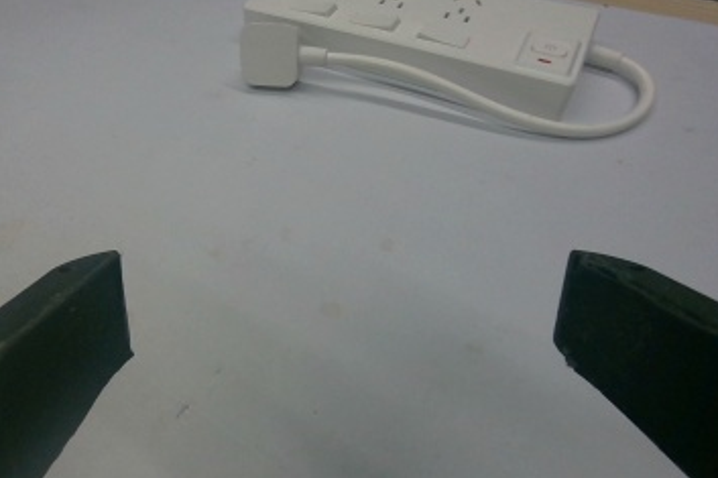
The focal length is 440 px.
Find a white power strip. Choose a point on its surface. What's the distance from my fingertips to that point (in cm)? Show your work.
Where the fingertips would meet: at (333, 263), depth ≈ 11.2 cm
White power strip: at (495, 49), depth ≈ 25.0 cm
Ahead = object depth − fingertip depth = 25.0 − 11.2 = 13.8 cm
Right of the fingertips ≈ 10.3 cm
Down from the fingertips ≈ -11.3 cm
Straight-line distance = √(ahead² + right² + down²) = √(13.8² + 10.3² + (-11.3)²) = 20.6 cm
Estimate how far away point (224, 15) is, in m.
0.348
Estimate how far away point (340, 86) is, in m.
0.280
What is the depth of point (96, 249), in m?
0.214
